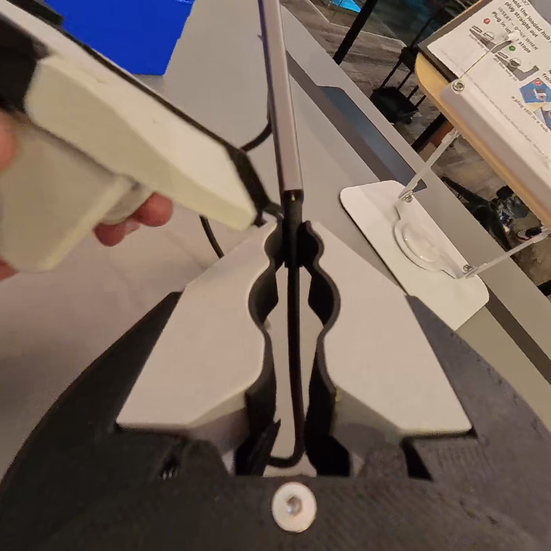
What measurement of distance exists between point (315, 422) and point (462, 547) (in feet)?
0.80

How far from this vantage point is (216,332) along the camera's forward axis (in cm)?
8.4

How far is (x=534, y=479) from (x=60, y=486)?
0.07 m

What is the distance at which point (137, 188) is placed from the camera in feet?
0.49

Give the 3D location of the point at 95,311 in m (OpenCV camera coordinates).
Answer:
(-0.124, 0.024, 0.257)

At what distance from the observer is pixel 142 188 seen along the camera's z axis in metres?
0.15

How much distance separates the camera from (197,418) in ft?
0.22

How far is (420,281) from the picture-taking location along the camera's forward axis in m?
0.44

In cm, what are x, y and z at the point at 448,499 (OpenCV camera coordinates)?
(2.5, 3.1, 5.1)

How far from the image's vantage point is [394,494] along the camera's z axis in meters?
0.05

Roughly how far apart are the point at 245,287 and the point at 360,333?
0.108 ft

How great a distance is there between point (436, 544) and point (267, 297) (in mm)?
68

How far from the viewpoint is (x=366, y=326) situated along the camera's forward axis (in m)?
0.08

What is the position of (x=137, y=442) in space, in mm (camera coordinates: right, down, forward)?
(-23, 28, 64)

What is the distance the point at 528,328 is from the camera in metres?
0.51

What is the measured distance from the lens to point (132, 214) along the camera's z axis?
0.16 m
